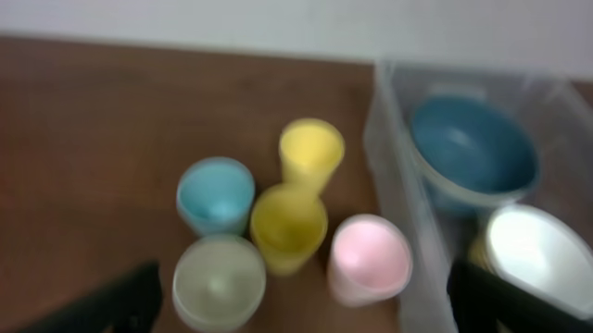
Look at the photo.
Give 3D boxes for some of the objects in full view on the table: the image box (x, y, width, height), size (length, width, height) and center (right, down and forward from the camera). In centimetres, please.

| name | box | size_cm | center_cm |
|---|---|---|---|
| pink cup | [328, 215, 84, 92] | [7.6, 7.4, 8.9] | [6.8, 10.8, 32.2] |

